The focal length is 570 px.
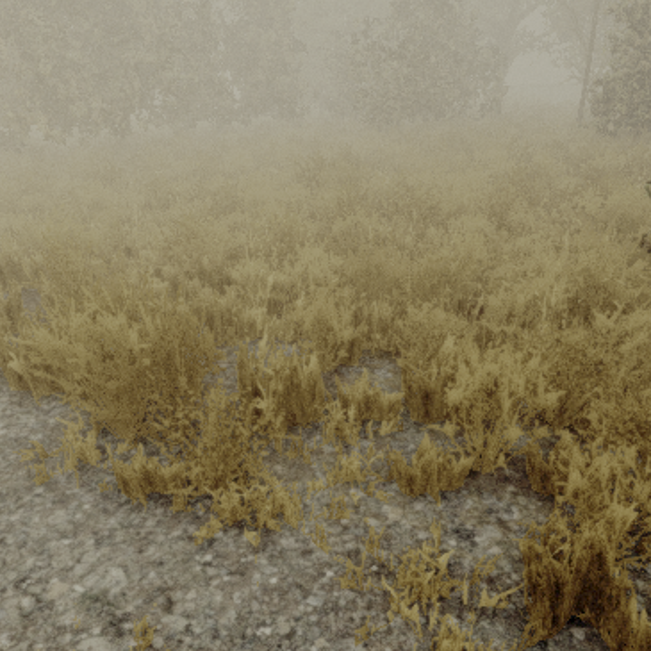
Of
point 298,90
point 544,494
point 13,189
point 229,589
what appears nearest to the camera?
point 229,589

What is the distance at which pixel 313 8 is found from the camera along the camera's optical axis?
25371 millimetres

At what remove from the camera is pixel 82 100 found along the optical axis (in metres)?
14.7

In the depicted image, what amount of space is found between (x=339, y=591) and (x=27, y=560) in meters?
1.29

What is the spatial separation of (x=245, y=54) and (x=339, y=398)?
18.8m

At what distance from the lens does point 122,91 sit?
1544 centimetres

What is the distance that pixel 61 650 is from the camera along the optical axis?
176 centimetres

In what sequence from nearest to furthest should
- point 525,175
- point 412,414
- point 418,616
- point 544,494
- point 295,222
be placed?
point 418,616 < point 544,494 < point 412,414 < point 295,222 < point 525,175

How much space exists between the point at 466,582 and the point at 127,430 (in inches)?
69.1

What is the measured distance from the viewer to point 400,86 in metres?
17.8

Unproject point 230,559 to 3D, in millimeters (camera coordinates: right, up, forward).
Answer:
(-384, -952, 2173)

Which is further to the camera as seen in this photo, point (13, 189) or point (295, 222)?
point (13, 189)

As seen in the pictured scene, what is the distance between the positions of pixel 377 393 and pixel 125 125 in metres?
14.8

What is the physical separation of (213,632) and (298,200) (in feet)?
23.2

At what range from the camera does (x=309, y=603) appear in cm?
197

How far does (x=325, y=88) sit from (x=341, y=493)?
2682 cm

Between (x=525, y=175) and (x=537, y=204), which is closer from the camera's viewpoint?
(x=537, y=204)

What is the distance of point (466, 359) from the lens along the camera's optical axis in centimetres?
310

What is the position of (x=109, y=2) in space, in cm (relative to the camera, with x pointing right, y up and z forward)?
(-524, 756, 1473)

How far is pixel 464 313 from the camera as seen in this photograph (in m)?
4.85

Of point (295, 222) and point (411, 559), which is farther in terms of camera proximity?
point (295, 222)

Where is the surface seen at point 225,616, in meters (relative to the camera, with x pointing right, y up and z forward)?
(-0.36, -1.05, 1.91)

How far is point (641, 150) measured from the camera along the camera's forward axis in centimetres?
986
